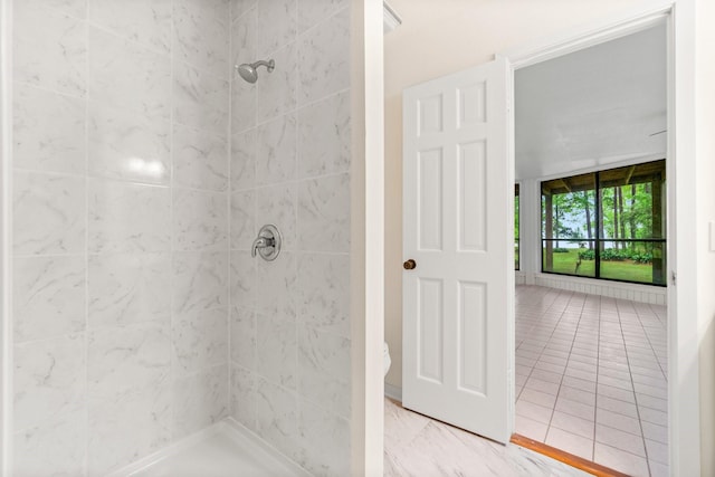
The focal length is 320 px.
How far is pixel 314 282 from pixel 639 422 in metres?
2.15

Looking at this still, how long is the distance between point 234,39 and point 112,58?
0.52 metres

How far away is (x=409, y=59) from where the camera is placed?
2.16m

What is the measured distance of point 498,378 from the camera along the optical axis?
169 cm

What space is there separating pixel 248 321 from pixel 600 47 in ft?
9.67

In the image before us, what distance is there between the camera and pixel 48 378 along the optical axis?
1.01 m

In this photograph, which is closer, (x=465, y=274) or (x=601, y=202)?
(x=465, y=274)

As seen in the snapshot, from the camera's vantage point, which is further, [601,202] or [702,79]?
[601,202]

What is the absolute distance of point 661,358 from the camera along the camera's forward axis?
2.89m

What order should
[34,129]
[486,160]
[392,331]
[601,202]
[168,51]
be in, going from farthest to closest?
[601,202], [392,331], [486,160], [168,51], [34,129]

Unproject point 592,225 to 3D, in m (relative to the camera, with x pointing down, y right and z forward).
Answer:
(-0.27, 4.73, 6.46)

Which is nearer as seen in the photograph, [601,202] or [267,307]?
[267,307]

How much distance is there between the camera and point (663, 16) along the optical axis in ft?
4.57

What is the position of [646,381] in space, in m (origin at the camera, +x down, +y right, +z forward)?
(1.08, 2.18, 2.43)

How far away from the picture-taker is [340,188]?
42.2 inches

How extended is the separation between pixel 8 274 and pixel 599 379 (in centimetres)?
341

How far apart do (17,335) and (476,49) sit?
93.5 inches

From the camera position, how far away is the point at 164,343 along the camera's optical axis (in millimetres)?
1260

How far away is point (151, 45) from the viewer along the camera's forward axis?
1.23 m

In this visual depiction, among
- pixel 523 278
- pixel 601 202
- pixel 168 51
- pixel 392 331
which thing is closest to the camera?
pixel 168 51

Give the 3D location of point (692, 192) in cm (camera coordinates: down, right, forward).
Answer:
(-19, 135, 130)

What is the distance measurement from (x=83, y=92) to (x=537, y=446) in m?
2.49

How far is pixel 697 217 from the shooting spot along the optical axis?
1297 millimetres
